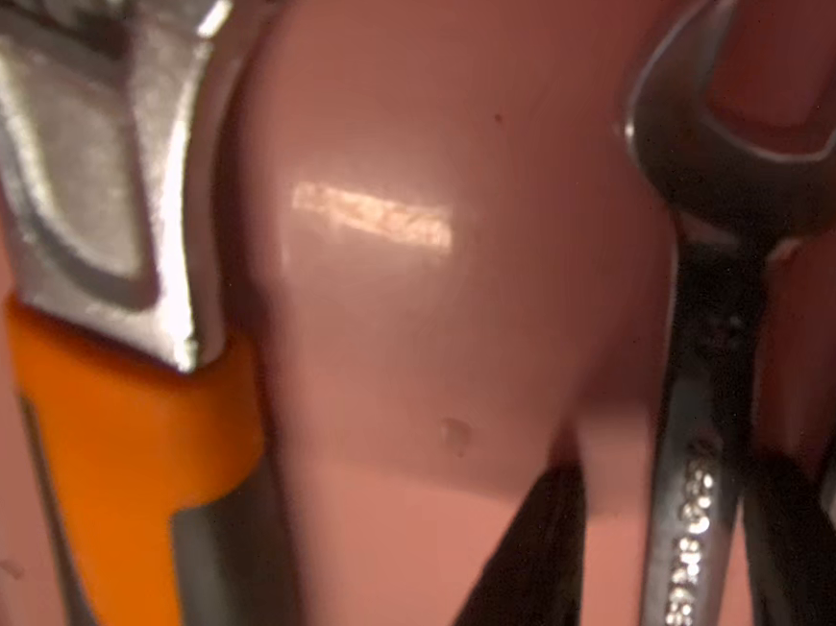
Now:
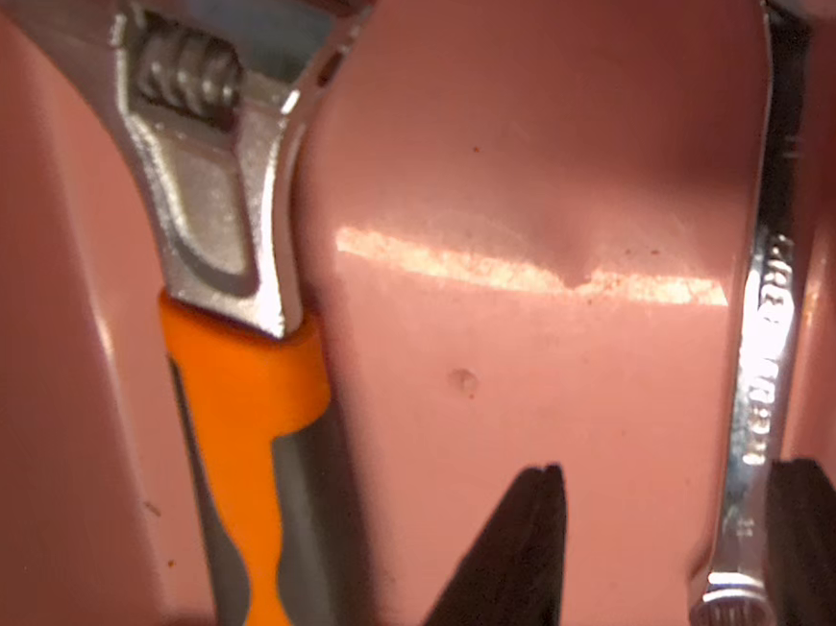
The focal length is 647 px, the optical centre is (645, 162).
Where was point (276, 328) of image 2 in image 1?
[183, 359]
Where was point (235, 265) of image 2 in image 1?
[125, 263]
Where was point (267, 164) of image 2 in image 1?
[176, 115]
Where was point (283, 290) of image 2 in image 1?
[198, 303]
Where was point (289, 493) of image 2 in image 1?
[195, 583]
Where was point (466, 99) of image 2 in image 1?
[495, 42]
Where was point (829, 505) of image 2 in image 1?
on the gripper
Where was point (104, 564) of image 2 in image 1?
out of view
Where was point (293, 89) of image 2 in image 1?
out of view
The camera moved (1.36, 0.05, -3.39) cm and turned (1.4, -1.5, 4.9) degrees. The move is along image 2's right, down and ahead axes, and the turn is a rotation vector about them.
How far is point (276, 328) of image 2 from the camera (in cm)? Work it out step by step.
In image 1: (183, 359)
Lens distortion: small, but non-square pixels can throw off triangulation
Depth by eye ≈ 10.3 cm
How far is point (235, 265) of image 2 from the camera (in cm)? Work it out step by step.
In image 1: (125, 263)
Lens distortion: small
Corrected for the turn = (125, 263) rotated by (-1.4, 1.5, -4.9) degrees = (161, 320)
Disparity in x = 161 - 235 = -74 px
Pixels from centre = 161 - 645 = -484 px
Depth = (focal length * move right - pixels from centre * move ahead) / disparity = (647 * 1.36 - (-484) * (-3.39)) / (-74) = (879.92 - 1640.76) / (-74) = -760.84 / (-74) = 10.3 cm
